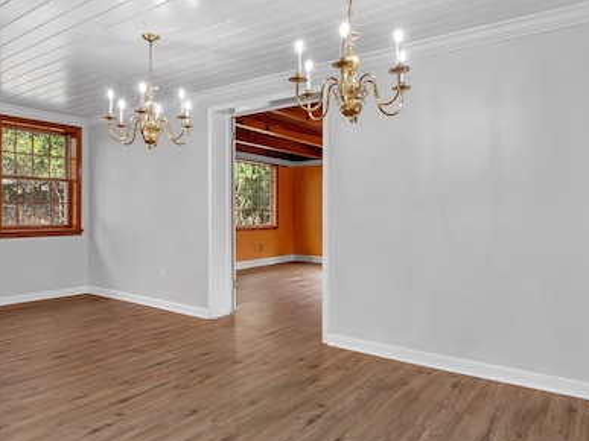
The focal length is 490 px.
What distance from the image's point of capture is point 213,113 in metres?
5.19

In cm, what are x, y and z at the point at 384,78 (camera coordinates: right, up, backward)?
(72, 116, -396)

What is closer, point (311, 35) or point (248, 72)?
point (311, 35)

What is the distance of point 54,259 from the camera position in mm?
6284

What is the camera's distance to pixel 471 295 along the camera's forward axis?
3621 millimetres

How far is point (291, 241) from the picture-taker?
35.5 ft

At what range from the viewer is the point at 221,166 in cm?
534

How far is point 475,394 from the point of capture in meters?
3.31

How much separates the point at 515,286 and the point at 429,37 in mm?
1858

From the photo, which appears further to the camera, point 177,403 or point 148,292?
point 148,292

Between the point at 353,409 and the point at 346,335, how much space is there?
1218 millimetres

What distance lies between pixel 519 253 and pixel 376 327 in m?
1.26

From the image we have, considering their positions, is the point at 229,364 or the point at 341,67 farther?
the point at 229,364

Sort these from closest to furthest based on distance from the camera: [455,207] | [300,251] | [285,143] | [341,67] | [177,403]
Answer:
[341,67], [177,403], [455,207], [285,143], [300,251]

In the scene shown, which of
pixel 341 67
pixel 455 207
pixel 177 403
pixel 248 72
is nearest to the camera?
pixel 341 67

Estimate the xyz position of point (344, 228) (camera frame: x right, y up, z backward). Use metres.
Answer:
(0.42, -0.06, -4.19)

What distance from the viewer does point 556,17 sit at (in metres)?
3.16

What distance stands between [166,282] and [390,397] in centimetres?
329

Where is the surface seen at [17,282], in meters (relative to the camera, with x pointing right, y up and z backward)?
(-3.43, -0.76, -5.92)

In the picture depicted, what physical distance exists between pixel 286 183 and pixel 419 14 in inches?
301

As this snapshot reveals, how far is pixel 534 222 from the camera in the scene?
11.0 feet

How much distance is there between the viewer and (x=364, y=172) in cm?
407

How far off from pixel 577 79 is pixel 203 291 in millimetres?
3926
